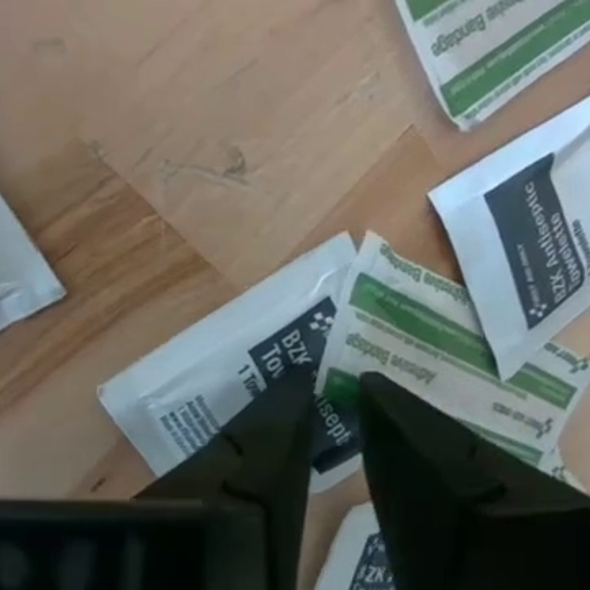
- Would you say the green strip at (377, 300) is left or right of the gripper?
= right
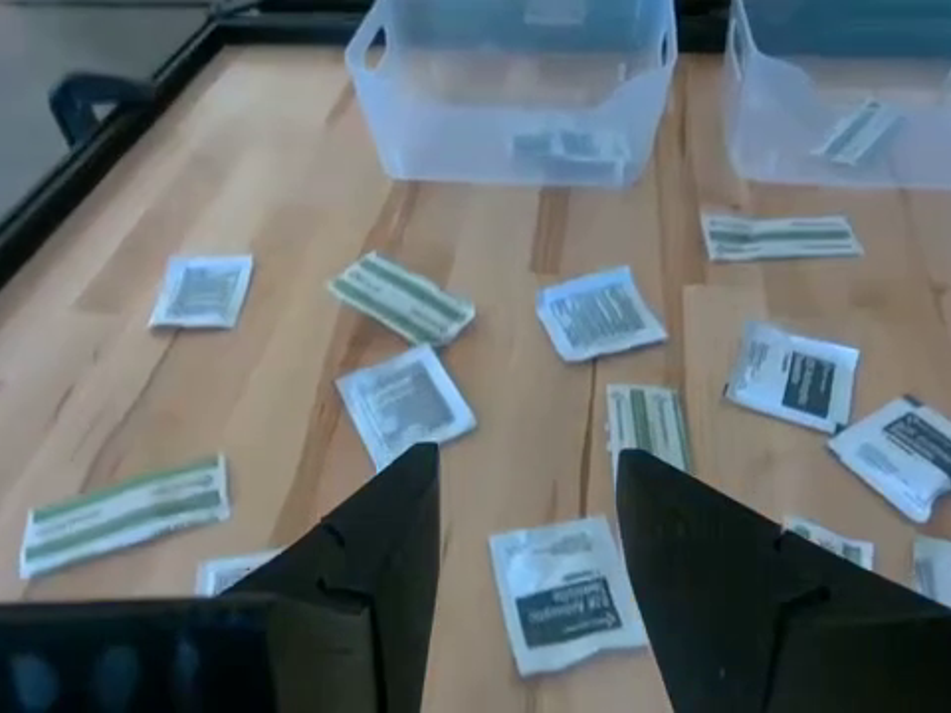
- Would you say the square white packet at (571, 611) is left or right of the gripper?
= right
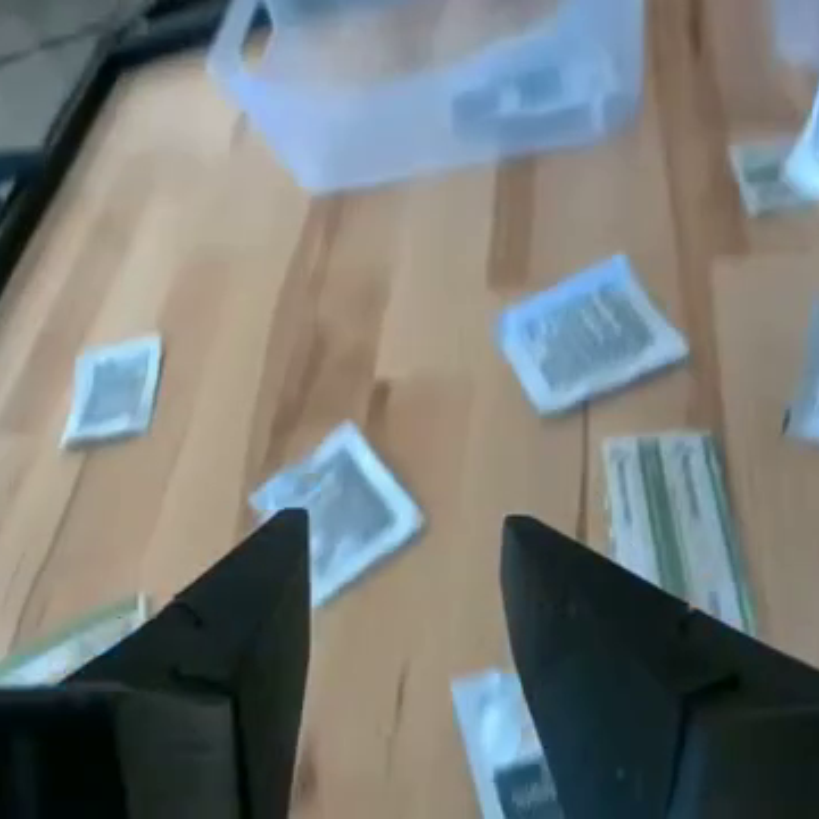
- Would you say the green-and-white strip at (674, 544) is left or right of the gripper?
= right
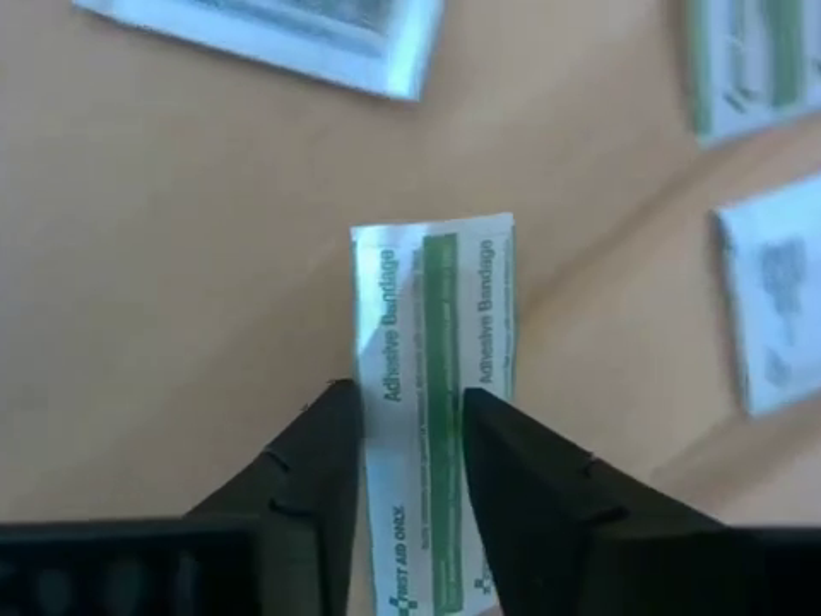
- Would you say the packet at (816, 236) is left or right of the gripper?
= right
